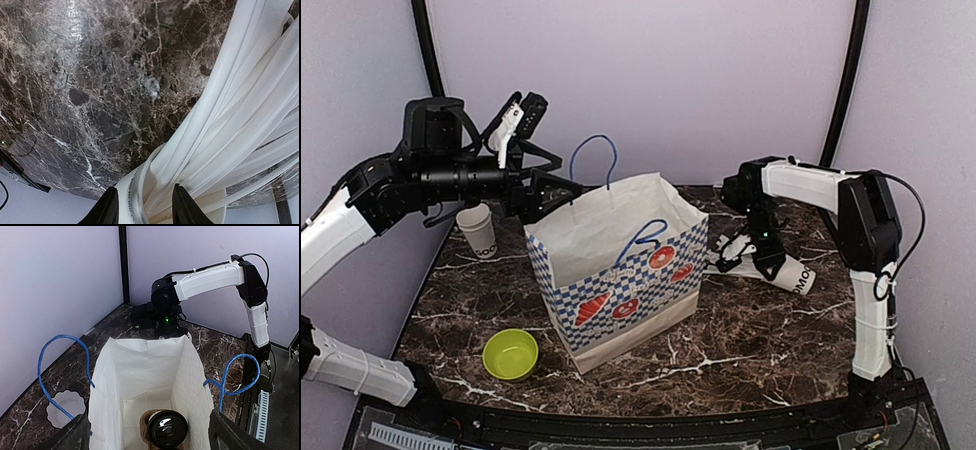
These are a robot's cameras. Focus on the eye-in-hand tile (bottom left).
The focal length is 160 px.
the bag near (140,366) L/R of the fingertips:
left
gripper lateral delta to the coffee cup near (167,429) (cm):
4 to the right
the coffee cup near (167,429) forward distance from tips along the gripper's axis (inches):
5
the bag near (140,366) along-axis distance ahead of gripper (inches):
9
